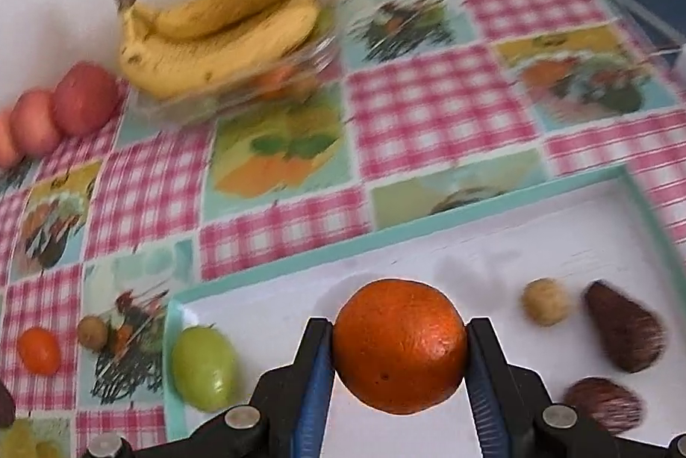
(1) Can you tell how far the orange at (398, 332) is from the camera (m)? Format: JSON
Solution: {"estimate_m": 0.107}
(2) How wide do my fingers need to spread to hold the orange at (398, 332) (m)? Format: JSON
Solution: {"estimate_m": 0.034}
